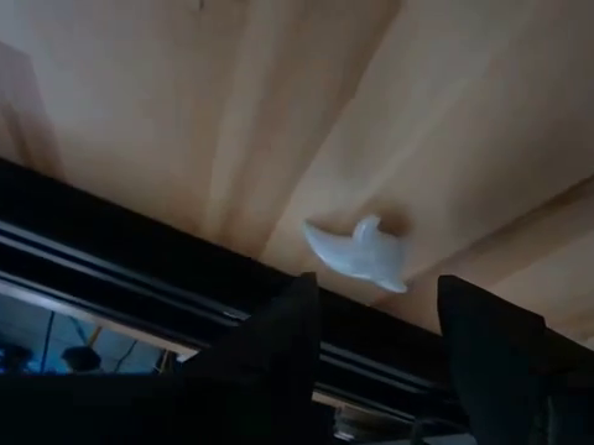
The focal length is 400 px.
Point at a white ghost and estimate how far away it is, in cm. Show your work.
Location: (357, 252)
Edge pixels: (320, 257), (404, 253)
Size in pixels = √((404 − 320)² + (257 − 253)²) = 84 px
True size ≈ 2.6 cm
Depth = focal length × true size / size in pixels = 400 × 2.6 / 84 = 12.4 cm
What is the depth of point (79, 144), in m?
0.115
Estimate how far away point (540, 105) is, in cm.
7.5
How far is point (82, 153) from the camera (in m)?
0.119
